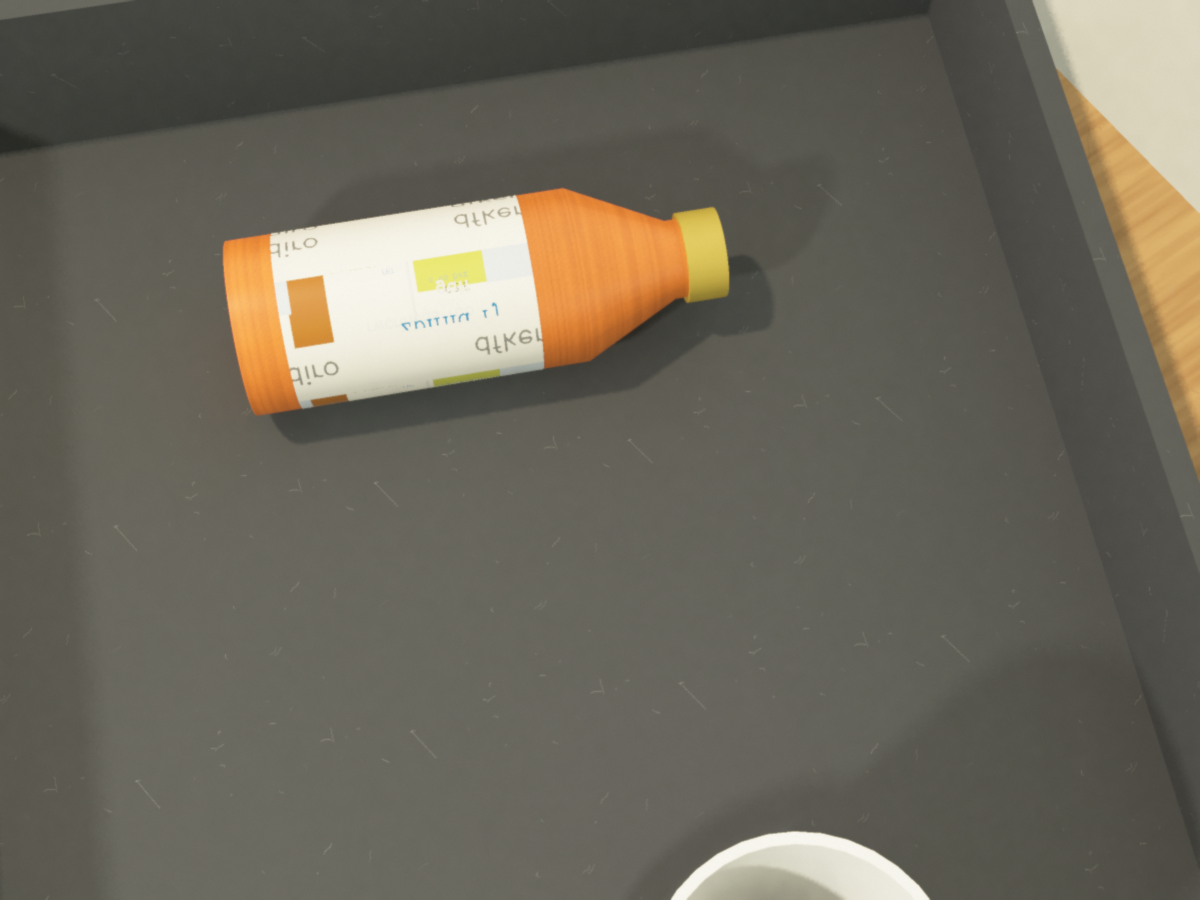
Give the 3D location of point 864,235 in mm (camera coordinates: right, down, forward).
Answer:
(93, -76, 636)

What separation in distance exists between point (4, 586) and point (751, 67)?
0.320 meters

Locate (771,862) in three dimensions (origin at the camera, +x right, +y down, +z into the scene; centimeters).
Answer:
(4.6, 11.0, 48.2)

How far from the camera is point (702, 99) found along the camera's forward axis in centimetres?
65.9

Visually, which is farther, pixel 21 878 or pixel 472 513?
pixel 472 513

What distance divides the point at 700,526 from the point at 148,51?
247 mm

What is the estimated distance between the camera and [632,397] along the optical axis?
2.002ft

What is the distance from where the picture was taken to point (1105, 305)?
1.792 ft

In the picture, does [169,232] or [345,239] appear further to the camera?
[169,232]

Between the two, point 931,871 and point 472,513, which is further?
point 472,513

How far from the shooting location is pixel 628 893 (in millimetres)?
543

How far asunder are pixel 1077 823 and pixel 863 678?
7.8cm

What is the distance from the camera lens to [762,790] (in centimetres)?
55.6

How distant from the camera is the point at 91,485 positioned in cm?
59.6

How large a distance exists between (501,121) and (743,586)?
0.644 feet

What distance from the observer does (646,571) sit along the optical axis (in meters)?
0.585

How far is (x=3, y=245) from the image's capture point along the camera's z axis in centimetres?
63.2

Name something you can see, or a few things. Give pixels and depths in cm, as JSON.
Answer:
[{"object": "bottle", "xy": [455, 293], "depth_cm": 56.4}]
